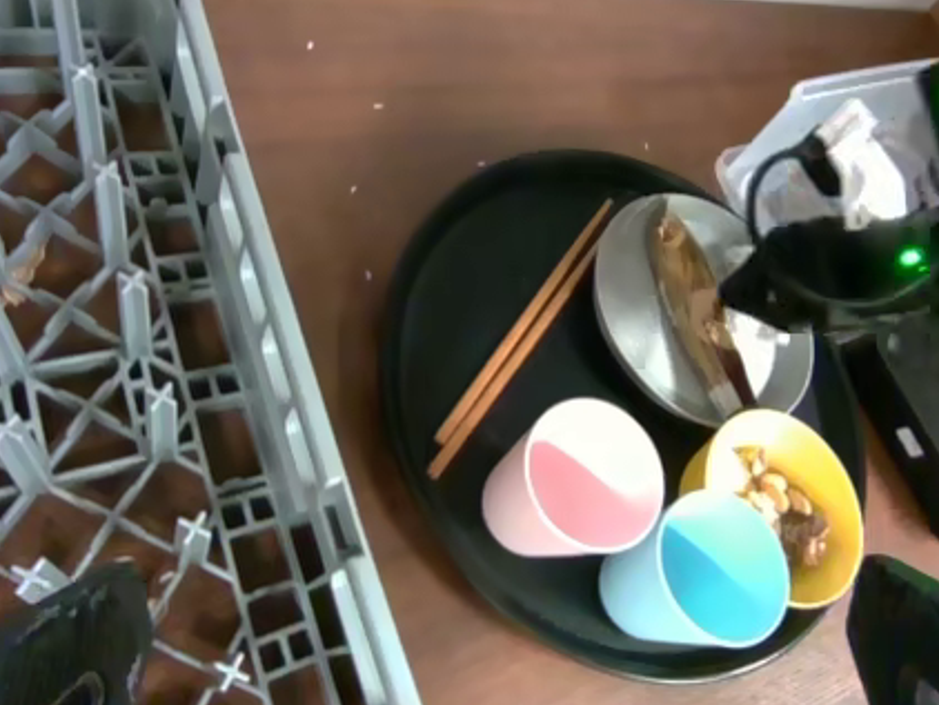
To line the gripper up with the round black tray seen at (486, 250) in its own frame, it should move 0.013 metres left and 0.086 metres down.
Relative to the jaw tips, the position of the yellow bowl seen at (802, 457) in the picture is higher.
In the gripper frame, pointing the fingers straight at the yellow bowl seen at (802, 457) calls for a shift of 0.199 metres right and 0.208 metres down.
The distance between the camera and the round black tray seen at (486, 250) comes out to 0.489 metres.
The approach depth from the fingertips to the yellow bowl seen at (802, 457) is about 0.330 metres.
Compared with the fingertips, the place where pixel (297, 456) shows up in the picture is higher.
